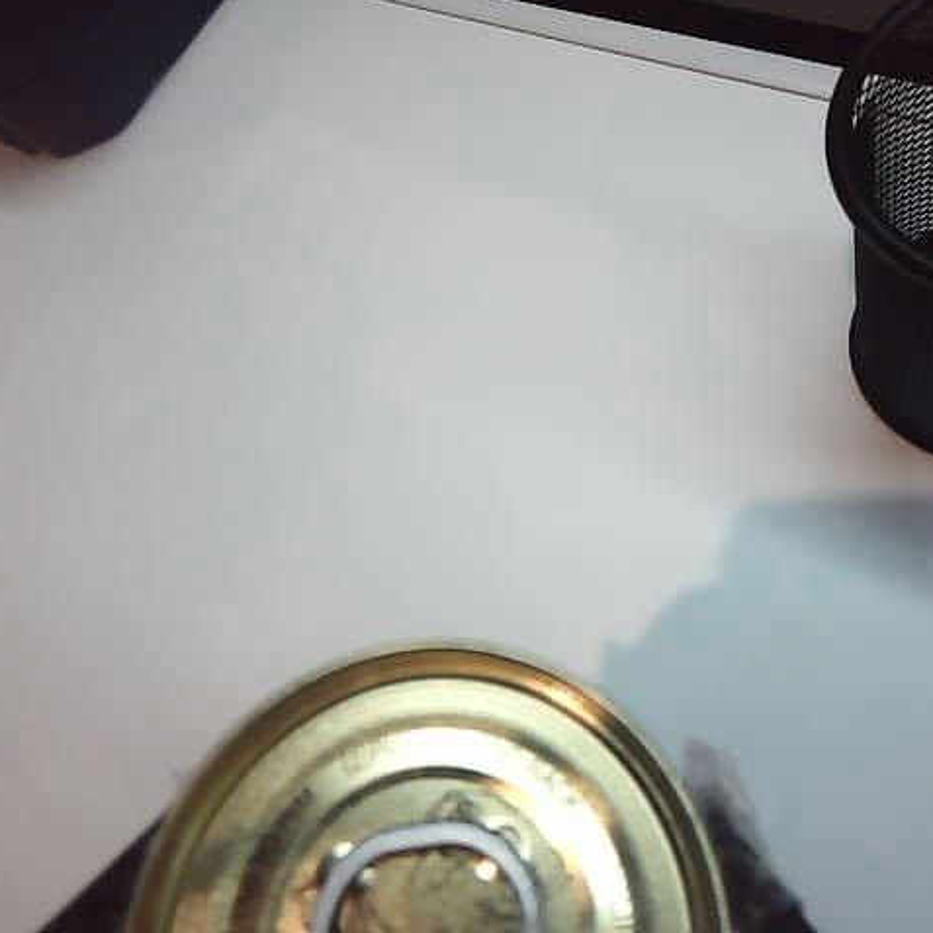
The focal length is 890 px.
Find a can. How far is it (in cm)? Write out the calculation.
Location: (444, 787)
Endpoints: (186, 789), (681, 789)
Apparent span = 681 - 186 = 495 px
True span ≈ 5.0 cm
Distance = focal length · true span / apparent span = 890 · 5.0 / 495 = 9.0 cm
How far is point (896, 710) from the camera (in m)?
0.236
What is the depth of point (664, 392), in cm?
29.3
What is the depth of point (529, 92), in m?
0.363
